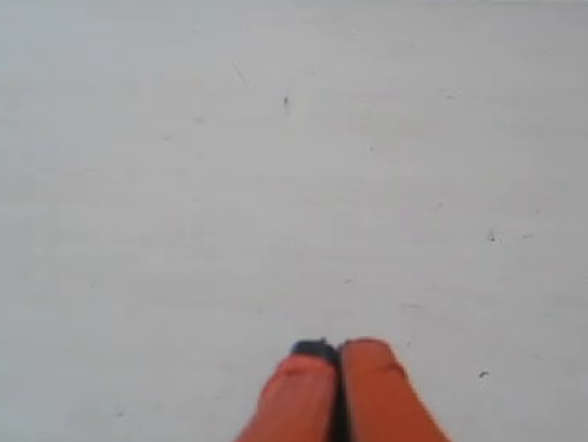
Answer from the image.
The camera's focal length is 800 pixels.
what is distance of the surface at [44, 310] to the camera
Options: 383 mm | 152 mm | 96 mm | 242 mm
383 mm
Checking: how far is the surface at [499, 106] from the surface at [140, 80]?
Options: 115 mm | 168 mm | 244 mm
244 mm
Along the viewing direction, how far away is the surface at [559, 110]?
Options: 303 mm | 111 mm | 184 mm | 501 mm
501 mm
Please report the distance between the lens and the surface at [140, 80].
Options: 5890 mm | 2687 mm | 559 mm | 1226 mm
559 mm
